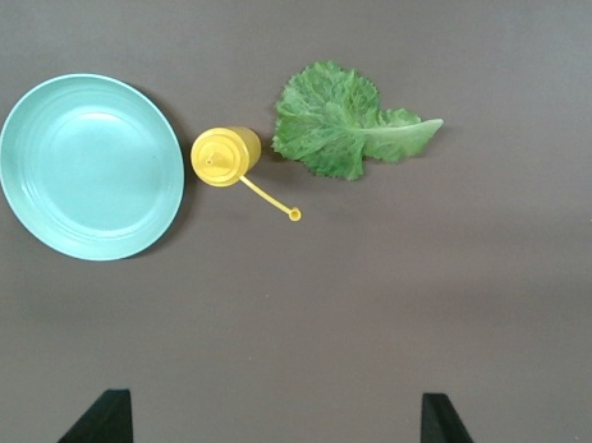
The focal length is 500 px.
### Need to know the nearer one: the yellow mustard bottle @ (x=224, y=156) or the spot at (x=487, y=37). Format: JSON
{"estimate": "yellow mustard bottle @ (x=224, y=156)"}

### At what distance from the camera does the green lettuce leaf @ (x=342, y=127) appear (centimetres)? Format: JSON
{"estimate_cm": 51.7}

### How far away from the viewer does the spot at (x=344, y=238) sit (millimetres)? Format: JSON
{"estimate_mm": 561}

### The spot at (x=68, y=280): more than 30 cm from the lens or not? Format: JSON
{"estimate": true}

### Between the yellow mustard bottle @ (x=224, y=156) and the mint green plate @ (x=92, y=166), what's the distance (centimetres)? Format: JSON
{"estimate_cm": 22.6}

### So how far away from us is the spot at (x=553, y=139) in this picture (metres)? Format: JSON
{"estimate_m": 0.527}

